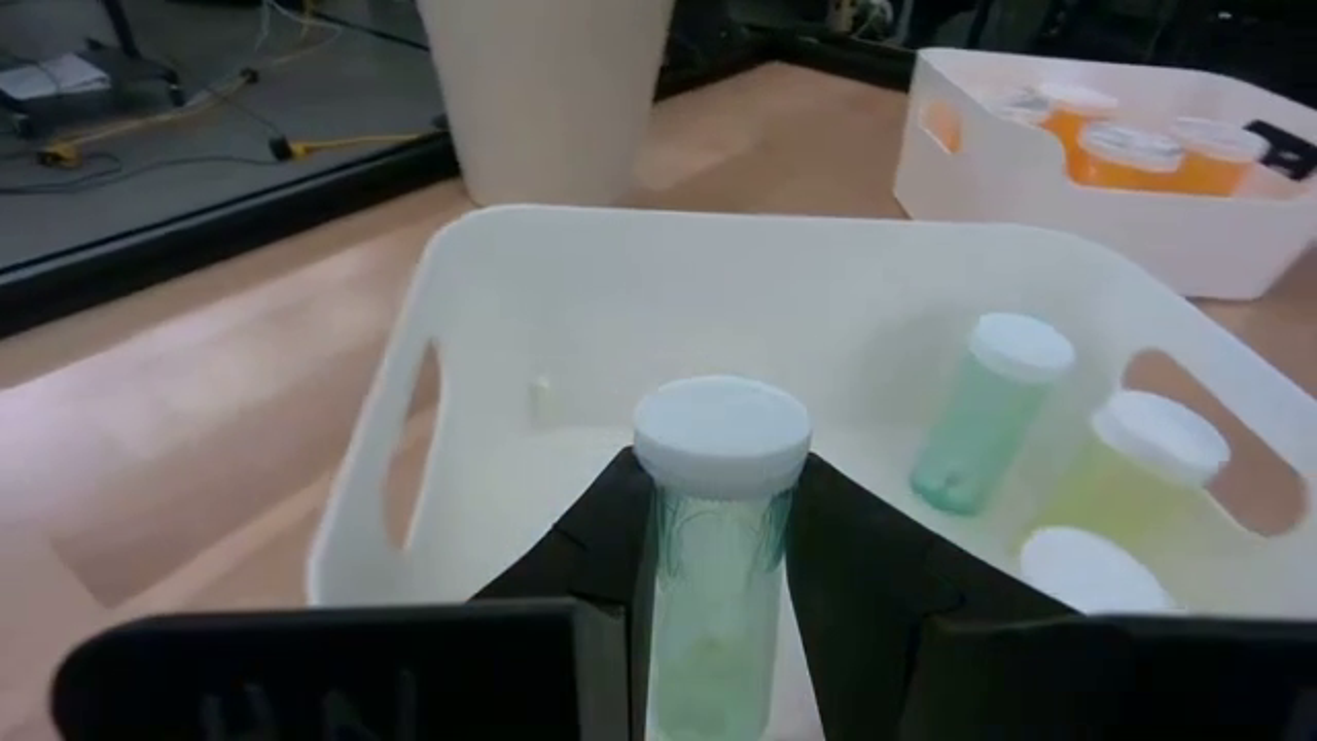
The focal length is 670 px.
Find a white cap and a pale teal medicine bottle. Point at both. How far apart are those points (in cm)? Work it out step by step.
White cap: pixel (725, 429), depth ≈ 9.5 cm
Pale teal medicine bottle: pixel (1017, 359), depth ≈ 18.0 cm
Difference across the image ≈ 8.8 cm
Depth difference = 18.0 - 9.5 = 8.5 cm
Straight-line distance = √(difference across the image² + depth difference²) = √(8.8² + 8.5²) = 12.2 cm
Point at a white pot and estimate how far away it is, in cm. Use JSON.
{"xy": [546, 62], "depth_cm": 29.4}
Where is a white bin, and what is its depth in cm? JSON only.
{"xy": [583, 305], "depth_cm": 20.4}
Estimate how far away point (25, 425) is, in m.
0.21
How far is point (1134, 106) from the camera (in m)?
0.40
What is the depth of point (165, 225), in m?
0.29
